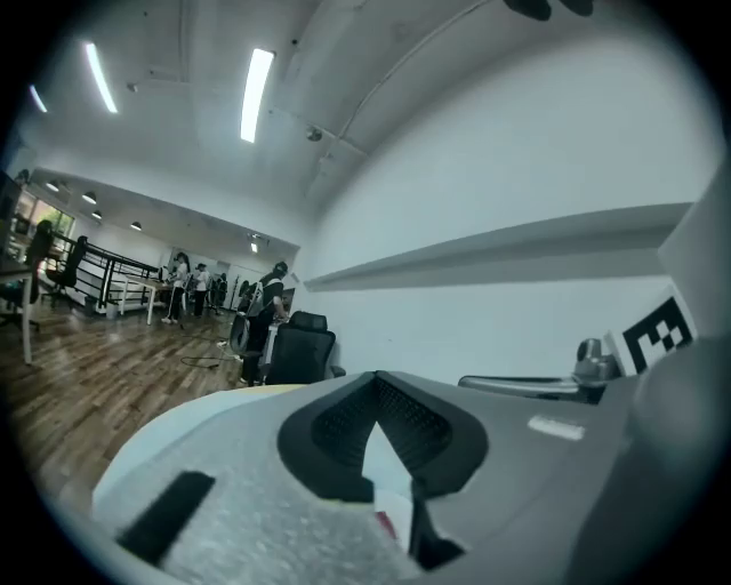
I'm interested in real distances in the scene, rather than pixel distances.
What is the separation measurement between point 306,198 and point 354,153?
4.685 ft

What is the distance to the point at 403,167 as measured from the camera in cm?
114.0

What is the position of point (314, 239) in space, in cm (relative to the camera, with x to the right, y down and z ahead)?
(-92.5, -90.5, 286.6)

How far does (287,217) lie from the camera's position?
2778mm

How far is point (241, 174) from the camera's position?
7.437 ft

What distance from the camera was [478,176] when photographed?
24.25 inches

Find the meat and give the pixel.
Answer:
[385, 525]

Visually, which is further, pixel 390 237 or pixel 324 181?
pixel 324 181

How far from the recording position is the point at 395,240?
0.993 meters

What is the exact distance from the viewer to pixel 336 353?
1.570m

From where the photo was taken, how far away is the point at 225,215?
7.179 ft

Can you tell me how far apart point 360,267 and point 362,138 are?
1.658m

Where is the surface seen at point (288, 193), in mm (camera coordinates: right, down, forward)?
(-1458, -1796, 2762)

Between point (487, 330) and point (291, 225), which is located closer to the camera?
point (487, 330)

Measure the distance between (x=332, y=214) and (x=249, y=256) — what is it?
13.854 ft

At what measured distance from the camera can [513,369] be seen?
0.478m

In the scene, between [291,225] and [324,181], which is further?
[291,225]

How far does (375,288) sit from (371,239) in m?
0.371
